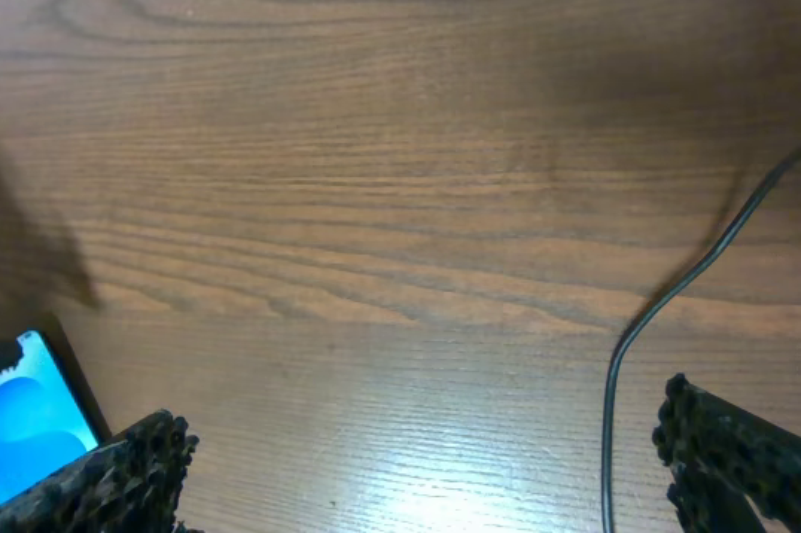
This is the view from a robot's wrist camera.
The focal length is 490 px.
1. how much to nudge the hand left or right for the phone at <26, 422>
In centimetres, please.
left by 28.2
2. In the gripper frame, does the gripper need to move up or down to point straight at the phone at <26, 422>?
down
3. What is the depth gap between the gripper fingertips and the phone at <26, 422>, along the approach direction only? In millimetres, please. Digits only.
200
